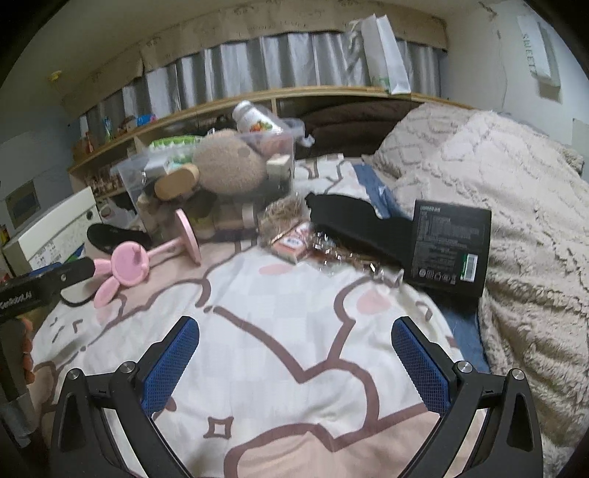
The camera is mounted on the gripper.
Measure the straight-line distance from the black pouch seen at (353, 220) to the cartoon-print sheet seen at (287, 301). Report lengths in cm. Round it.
16 centimetres or so.

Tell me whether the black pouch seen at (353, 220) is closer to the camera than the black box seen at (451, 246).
No.

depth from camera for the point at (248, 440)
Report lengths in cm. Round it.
It's roughly 14 centimetres from the lens.

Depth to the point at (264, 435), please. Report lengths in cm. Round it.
It's roughly 14 centimetres from the lens.

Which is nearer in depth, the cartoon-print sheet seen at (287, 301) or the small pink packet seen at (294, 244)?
The cartoon-print sheet is closer to the camera.

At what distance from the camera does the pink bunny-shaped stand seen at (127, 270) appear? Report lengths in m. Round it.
It's about 0.30 metres away.

